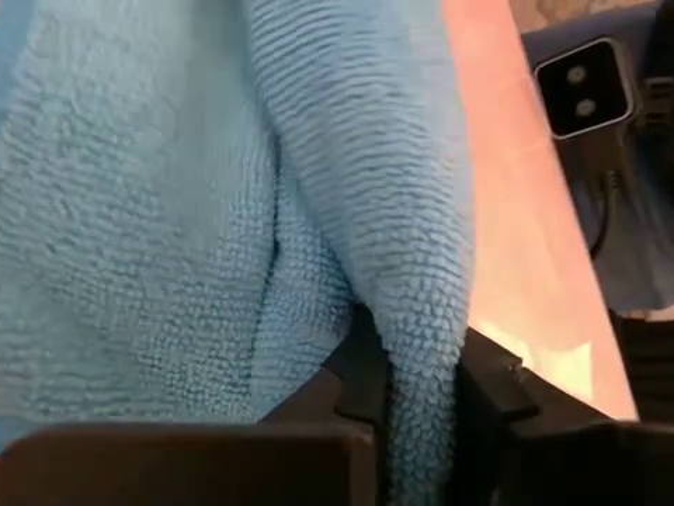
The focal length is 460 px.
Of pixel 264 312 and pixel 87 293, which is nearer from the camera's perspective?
pixel 87 293

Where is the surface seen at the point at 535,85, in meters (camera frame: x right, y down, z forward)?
(0.109, -0.092, 0.241)

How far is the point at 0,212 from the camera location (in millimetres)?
81

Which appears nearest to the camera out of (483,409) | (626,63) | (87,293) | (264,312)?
(483,409)

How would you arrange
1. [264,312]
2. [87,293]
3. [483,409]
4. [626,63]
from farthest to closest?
[626,63]
[264,312]
[87,293]
[483,409]

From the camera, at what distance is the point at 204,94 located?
11.0 centimetres

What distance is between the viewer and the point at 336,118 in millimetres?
100

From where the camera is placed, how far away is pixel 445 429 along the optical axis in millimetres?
76

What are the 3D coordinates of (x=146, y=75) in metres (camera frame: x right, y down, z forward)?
(-0.041, -0.039, 0.102)

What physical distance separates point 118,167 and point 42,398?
0.147ft

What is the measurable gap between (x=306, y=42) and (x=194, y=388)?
0.081 metres

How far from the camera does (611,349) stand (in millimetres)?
248

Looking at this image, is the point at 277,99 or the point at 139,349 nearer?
the point at 139,349

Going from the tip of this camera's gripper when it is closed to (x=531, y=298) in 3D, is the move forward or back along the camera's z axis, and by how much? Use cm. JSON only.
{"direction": "forward", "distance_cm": 8.5}

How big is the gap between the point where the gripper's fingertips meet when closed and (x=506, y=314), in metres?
0.086

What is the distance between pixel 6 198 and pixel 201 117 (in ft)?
0.141

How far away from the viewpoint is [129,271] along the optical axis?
92mm

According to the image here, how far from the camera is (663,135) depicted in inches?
9.33

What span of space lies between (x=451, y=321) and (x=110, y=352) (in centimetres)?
6.3

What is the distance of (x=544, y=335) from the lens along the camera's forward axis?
19.6 cm

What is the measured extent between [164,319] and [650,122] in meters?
0.264

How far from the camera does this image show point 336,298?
0.103 metres

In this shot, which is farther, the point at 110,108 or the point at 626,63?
the point at 626,63

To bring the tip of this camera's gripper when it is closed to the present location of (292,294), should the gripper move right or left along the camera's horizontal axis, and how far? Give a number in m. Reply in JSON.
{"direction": "left", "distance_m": 0.028}

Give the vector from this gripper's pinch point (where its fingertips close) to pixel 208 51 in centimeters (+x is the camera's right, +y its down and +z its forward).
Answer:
(-4.9, -7.0, 0.6)

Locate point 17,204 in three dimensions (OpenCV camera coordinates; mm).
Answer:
(-56, -8, 83)

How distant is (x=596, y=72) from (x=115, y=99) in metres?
0.234
